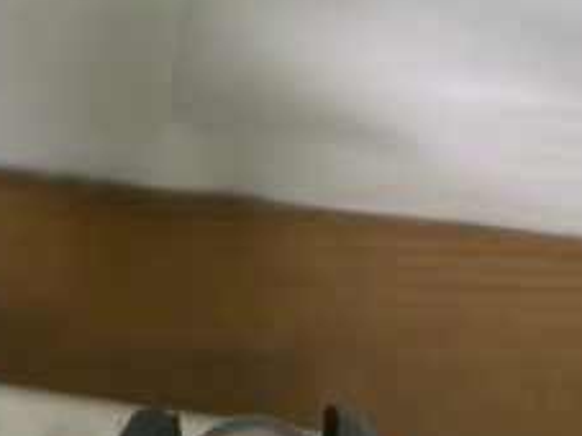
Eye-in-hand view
the spot at pixel (326, 193) camera distance = 427 millimeters
the spot at pixel (342, 303) camera distance = 409 millimeters
the spot at pixel (521, 124) camera distance = 370 millimeters
the spot at pixel (429, 83) camera distance = 347 millimeters
the spot at pixel (293, 21) camera distance = 314 millimeters
the spot at pixel (388, 60) camera distance = 334 millimeters
the spot at pixel (70, 311) depth (from camera) = 379 millimeters
